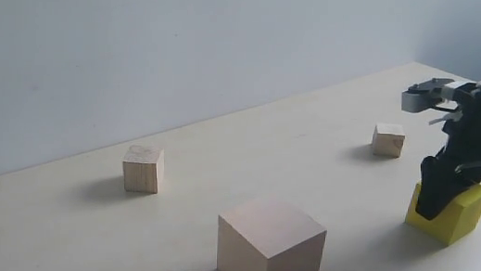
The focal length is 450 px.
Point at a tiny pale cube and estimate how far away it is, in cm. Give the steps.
Position in the image: (388, 139)
Endpoints: (386, 157), (390, 125)
Apparent size = √((390 - 386)² + (157 - 125)²) = 32 px
Actual size ≈ 5.2 cm
Depth = focal length × actual size / apparent size = 450 × 5.2 / 32 = 73.1 cm
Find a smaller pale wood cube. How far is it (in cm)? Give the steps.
Position in the image: (143, 169)
Endpoints: (143, 146), (143, 192)
Apparent size = 192 - 146 = 46 px
Actual size ≈ 6.8 cm
Depth = focal length × actual size / apparent size = 450 × 6.8 / 46 = 66.5 cm
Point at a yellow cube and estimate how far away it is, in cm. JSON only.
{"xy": [451, 214], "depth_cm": 53.7}
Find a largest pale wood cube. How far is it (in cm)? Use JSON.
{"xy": [271, 252], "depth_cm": 43.4}
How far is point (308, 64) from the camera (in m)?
0.917
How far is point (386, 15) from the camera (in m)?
0.959
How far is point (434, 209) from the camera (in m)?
0.521
